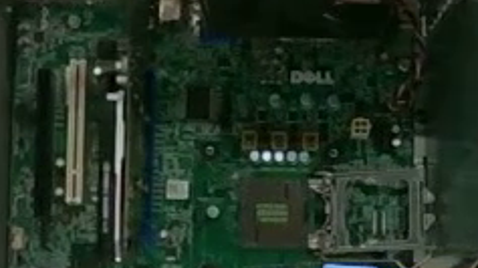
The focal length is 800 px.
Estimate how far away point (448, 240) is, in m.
0.43
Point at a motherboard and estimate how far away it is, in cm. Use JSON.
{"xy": [194, 168], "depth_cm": 48.4}
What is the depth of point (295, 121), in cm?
48.7
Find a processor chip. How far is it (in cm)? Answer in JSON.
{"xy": [275, 224], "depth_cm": 48.2}
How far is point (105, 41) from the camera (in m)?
0.48
